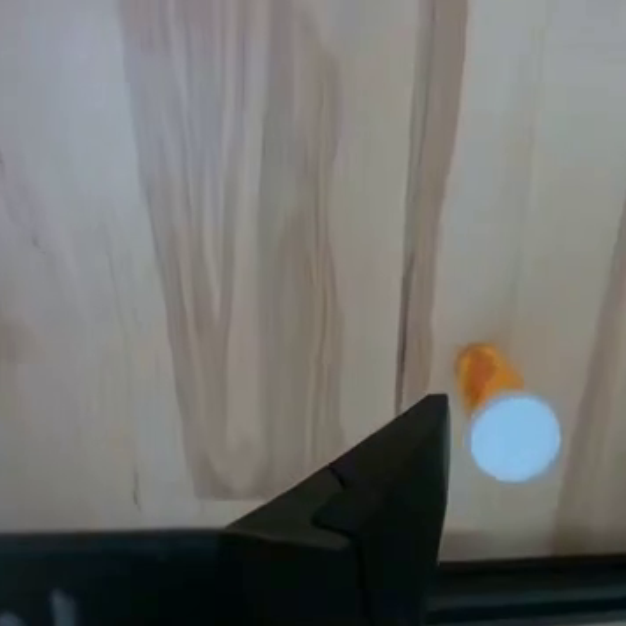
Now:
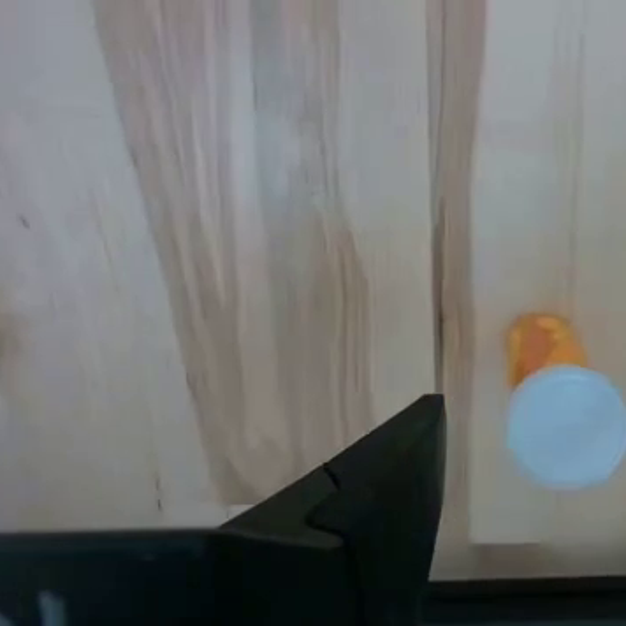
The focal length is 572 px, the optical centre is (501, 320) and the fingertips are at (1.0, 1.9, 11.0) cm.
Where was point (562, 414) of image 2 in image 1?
[513, 427]
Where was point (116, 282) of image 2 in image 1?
[118, 300]
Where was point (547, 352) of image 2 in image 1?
[489, 376]
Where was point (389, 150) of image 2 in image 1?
[373, 208]
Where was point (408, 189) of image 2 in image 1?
[386, 241]
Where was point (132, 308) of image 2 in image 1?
[130, 323]
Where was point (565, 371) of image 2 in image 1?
[510, 389]
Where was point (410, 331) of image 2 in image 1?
[377, 356]
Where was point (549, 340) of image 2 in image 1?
[491, 366]
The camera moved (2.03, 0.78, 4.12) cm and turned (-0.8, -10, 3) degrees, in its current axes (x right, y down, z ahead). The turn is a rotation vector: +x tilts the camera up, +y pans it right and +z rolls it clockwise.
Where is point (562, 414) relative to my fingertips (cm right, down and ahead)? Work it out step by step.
Match in image 1: (513, 427)
Lens distortion: small
Corrected for the turn = (513, 427) rotated by (0.8, 10, -3) degrees = (620, 417)
Disparity in x = 620 − 562 = 58 px
Pixels from centre = 620 − 501 = 119 px
Depth = (focal length × move right − pixels from centre × move ahead) / disparity = (572 × 2.03 − 119 × 4.12) / 58 = (1161.16 − 490.28) / 58 = 670.88 / 58 = 11.6 cm
Right of the camera = (x − centre x) × depth / focal length = (562 − 501) × 11.6 / 572 = 1.2 cm
Down from the camera = (y − centre y) × depth / focal length = (414 − 320) × 11.6 / 572 = 1.9 cm
Offset = (right, down, depth) − fingertips = (1.2, 1.9, 11.6) − (1.0, 1.9, 11.0) = (0.2, 0.0, 0.6) cm
Would the fingertips close on that exact spot? maybe
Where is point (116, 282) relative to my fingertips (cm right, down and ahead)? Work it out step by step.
Match in image 1: (118, 300)
Lens distortion: small
Corrected for the turn = (118, 300) rotated by (0.8, 10, -3) degrees = (248, 310)
Disparity in x = 248 − 116 = 132 px
Pixels from centre = 248 − 501 = -253 px
Depth = (focal length × move right − pixels from centre × move ahead) / disparity = (572 × 2.03 − (-253) × 4.12) / 132 = (1161.16 − (-1042.36)) / 132 = 2203.52 / 132 = 16.7 cm
Right of the camera ≈ -11.4 cm
Down from the camera ≈ -1.1 cm
Offset = (right, down, depth) − fingertips = (-11.4, -1.1, 16.7) − (1.0, 1.9, 11.0) = (-12.4, -3.0, 5.7) cm
Would the fingertips close on that exact spot? no
